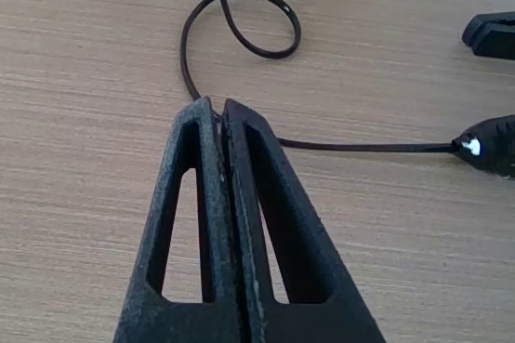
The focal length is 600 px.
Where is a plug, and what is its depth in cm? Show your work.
Pixel: (502, 148)
Opposite edges: (496, 118), (514, 177)
Size in the image = sqrt((514 - 496)**2 + (177 - 118)**2) = 62 px
True size ~ 3.1 cm
Distance from the camera = focal length * true size / size in the image = 600 * 3.1 / 62 = 30.0 cm
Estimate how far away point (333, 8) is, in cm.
38.7
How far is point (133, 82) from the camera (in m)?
0.33
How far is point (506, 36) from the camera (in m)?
0.36
